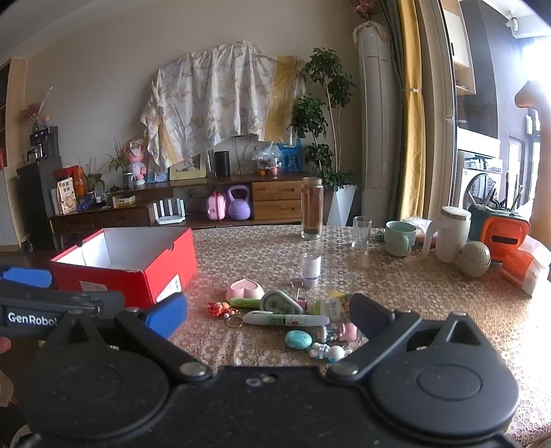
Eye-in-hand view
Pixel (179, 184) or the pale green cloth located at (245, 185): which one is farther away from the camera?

I don't see any pale green cloth in this image.

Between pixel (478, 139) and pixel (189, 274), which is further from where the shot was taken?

Pixel (478, 139)

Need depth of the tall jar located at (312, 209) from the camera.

Approx. 0.72 m

